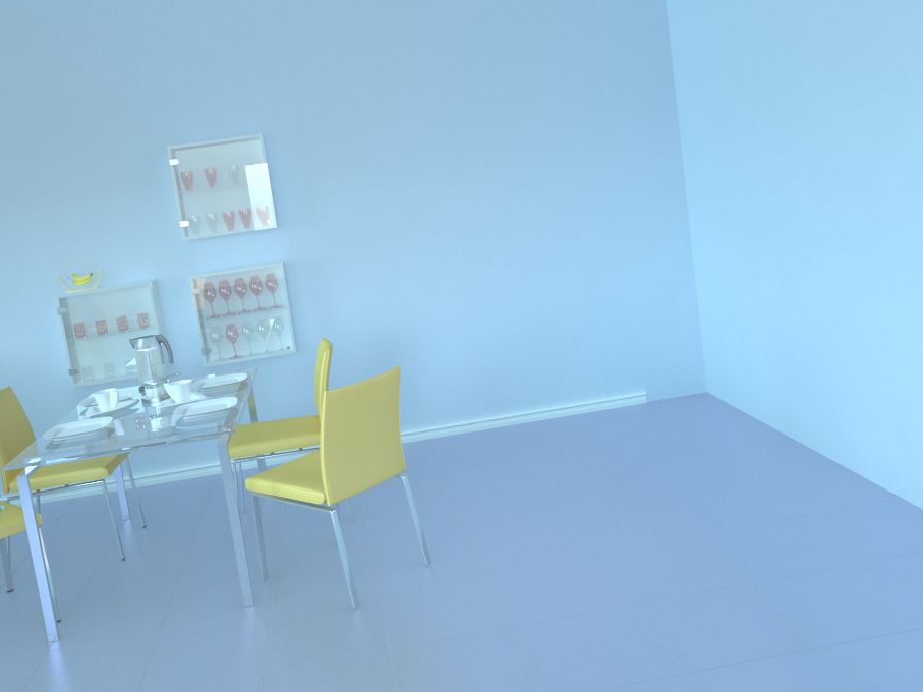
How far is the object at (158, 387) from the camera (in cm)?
362.1
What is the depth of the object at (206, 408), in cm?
323.7
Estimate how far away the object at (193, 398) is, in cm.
344.7
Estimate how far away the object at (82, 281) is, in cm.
435.5
